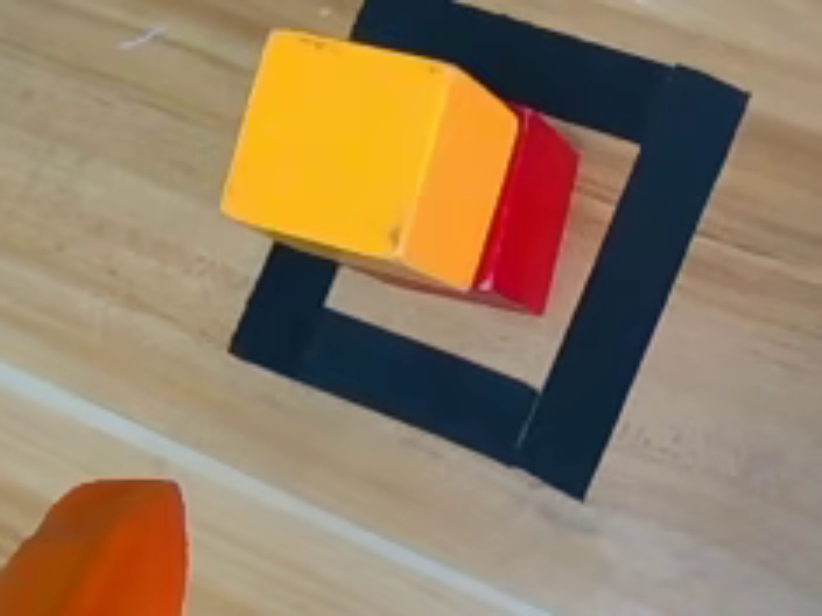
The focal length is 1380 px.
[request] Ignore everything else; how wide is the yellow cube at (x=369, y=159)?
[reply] Just about 5.2 centimetres.
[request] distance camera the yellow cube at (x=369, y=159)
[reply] The camera is 25.6 centimetres from the yellow cube at (x=369, y=159).
